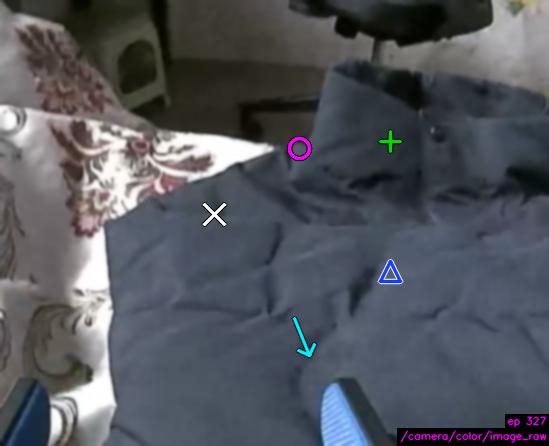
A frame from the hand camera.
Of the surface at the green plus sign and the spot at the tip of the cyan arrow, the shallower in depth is the spot at the tip of the cyan arrow.
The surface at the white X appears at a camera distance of 0.359 m.
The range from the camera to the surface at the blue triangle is 0.276 m.
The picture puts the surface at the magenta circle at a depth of 0.402 m.
